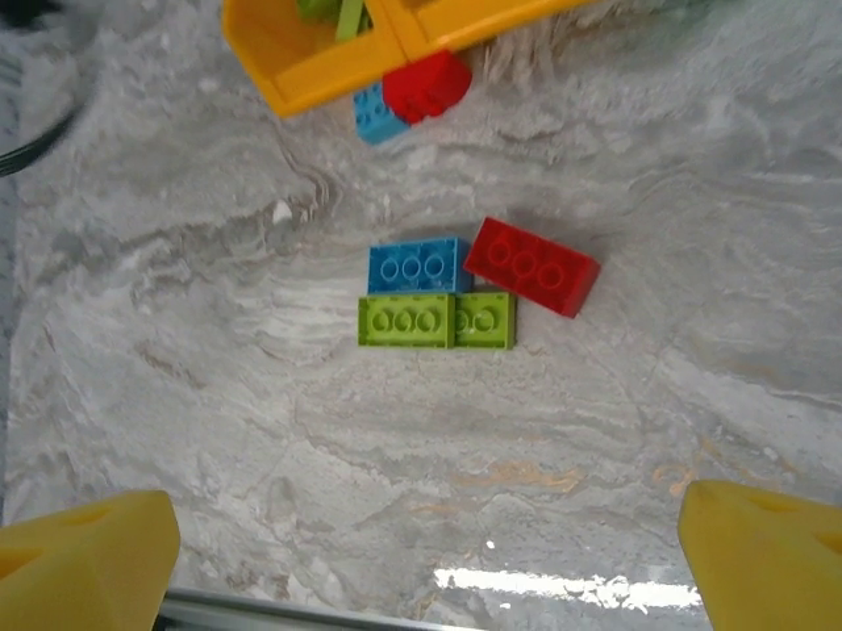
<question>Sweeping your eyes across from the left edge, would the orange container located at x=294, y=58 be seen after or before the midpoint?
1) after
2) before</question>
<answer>2)</answer>
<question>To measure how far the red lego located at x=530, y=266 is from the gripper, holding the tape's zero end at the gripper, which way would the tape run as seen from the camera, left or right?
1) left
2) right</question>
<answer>2)</answer>
